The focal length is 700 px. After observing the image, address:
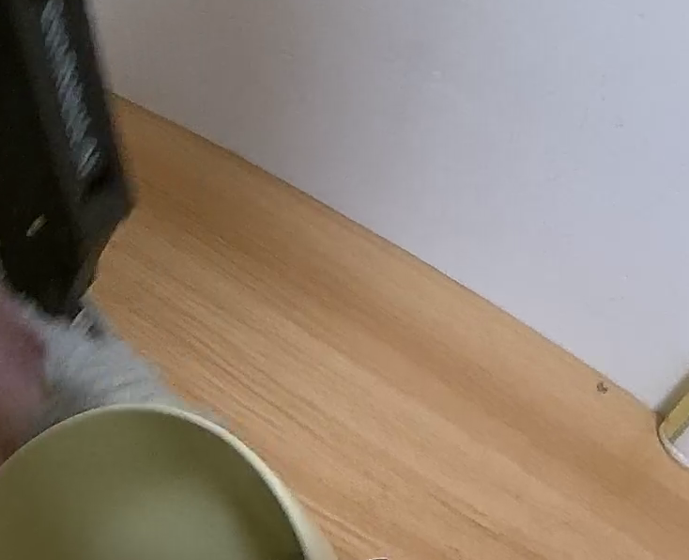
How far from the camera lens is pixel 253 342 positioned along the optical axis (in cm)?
30.7

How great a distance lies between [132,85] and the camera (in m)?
0.499

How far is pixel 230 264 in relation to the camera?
0.350m

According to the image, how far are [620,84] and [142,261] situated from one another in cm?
27.1

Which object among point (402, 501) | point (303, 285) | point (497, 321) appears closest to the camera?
point (402, 501)

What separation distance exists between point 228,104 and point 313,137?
67mm

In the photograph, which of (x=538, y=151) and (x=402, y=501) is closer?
(x=402, y=501)

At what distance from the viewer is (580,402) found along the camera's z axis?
379 mm

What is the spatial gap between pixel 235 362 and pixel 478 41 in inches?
9.28

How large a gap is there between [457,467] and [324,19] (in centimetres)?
28.6

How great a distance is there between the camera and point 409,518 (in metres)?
0.257

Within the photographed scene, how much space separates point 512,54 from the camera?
38.7cm

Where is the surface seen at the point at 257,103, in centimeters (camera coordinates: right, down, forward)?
(-5.7, -12.1, 46.6)

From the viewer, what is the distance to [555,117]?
1.274 feet

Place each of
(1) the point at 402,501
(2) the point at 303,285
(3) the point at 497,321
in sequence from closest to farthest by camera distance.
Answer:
(1) the point at 402,501
(2) the point at 303,285
(3) the point at 497,321

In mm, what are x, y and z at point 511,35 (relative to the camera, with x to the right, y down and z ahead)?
(94, -144, 383)

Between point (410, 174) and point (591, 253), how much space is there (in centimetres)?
12.0

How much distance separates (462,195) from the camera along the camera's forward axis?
16.85 inches

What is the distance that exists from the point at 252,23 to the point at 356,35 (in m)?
0.073

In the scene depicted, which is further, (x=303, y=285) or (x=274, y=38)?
(x=274, y=38)

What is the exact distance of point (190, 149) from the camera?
439mm

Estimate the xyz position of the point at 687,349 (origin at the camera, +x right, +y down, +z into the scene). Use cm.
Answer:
(20.9, 3.4, 39.3)

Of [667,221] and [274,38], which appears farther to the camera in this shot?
[274,38]
